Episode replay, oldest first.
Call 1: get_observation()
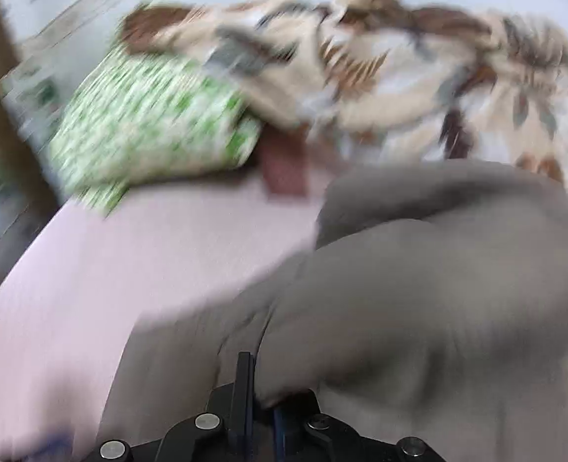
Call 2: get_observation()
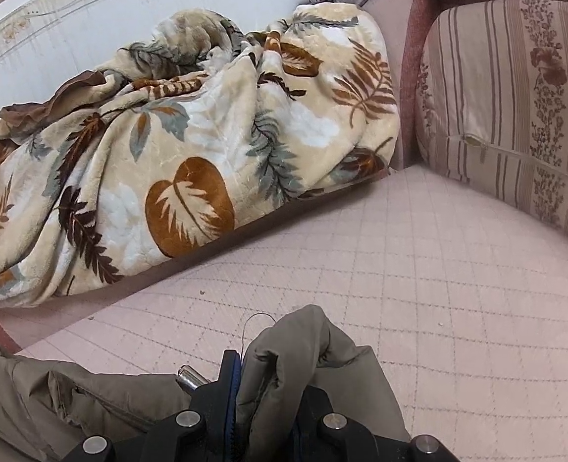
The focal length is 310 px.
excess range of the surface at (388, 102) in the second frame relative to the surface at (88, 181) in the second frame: 90mm
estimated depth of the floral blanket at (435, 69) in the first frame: 372mm
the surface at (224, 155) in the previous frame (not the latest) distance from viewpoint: 422mm
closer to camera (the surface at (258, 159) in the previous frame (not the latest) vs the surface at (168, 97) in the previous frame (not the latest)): The surface at (168, 97) in the previous frame (not the latest)
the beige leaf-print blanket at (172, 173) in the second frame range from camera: 352mm
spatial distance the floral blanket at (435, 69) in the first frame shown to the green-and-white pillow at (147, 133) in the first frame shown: 446mm
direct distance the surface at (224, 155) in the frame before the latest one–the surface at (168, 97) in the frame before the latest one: 128mm
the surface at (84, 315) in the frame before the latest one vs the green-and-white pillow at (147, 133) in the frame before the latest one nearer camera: The surface at (84, 315) in the frame before the latest one
